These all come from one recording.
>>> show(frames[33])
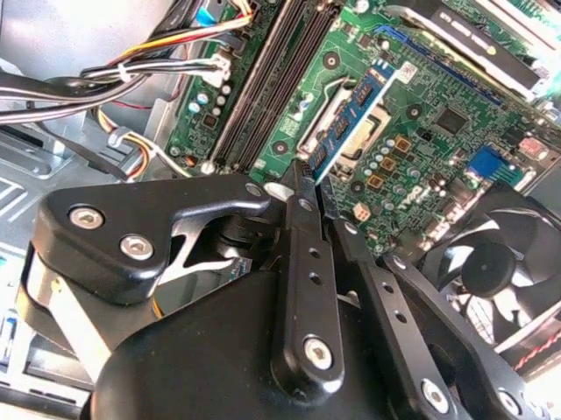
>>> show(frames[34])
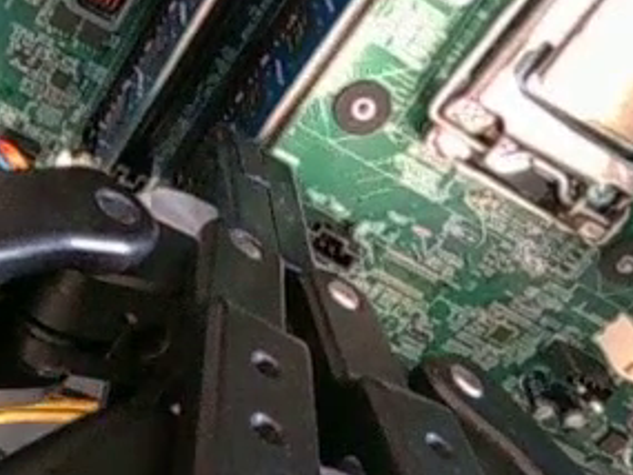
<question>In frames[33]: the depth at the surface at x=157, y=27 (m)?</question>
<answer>0.188 meters.</answer>
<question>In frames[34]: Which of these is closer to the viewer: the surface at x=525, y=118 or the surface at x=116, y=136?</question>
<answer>The surface at x=116, y=136.</answer>
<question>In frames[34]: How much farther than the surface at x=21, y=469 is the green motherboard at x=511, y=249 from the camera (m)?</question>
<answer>0.136 meters.</answer>
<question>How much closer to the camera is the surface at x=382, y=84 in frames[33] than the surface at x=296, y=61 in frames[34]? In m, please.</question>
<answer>0.026 meters.</answer>
